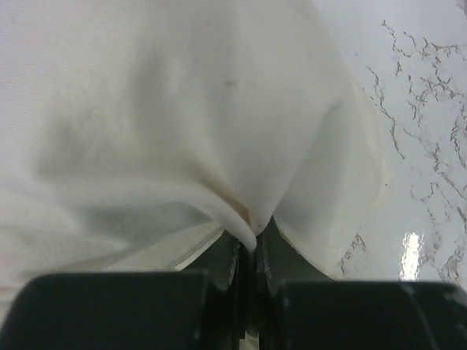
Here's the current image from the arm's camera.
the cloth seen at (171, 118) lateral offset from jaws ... Left: 0.05 metres
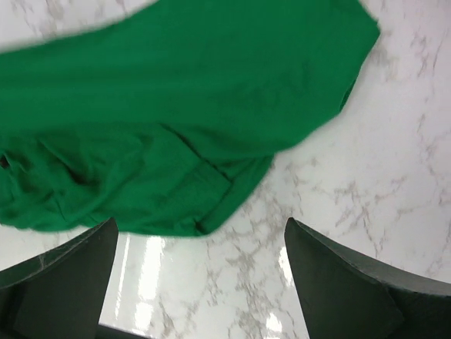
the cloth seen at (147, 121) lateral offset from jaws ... Left: 0.07 metres
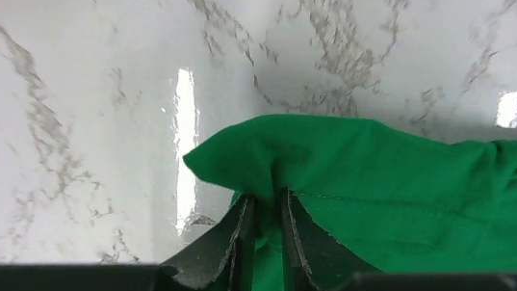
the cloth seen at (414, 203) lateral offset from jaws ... Right: 0.08 metres
